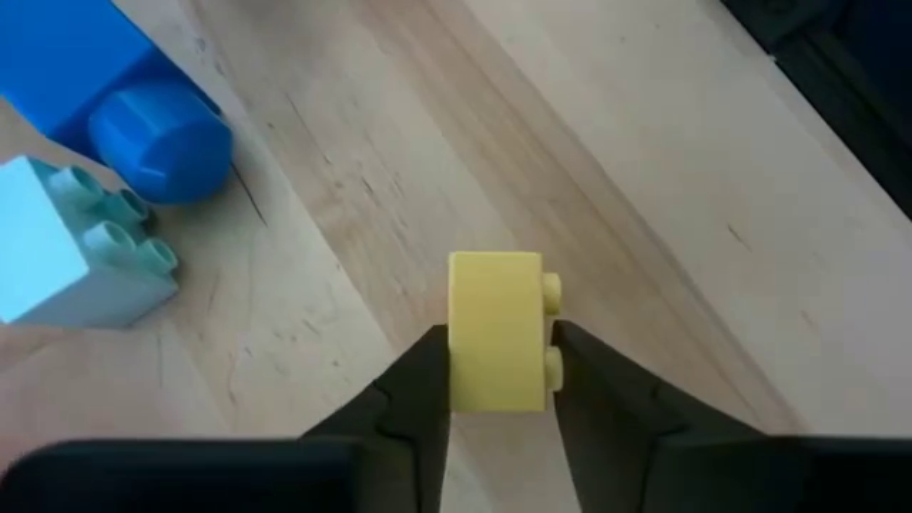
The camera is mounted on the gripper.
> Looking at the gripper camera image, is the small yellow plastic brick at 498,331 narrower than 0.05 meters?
yes
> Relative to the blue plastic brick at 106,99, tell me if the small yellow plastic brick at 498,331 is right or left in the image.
right
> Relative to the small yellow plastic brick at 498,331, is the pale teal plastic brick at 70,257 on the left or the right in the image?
left
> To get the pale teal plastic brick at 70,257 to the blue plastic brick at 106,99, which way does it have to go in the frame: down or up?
up
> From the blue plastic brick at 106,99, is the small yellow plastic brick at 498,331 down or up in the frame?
down
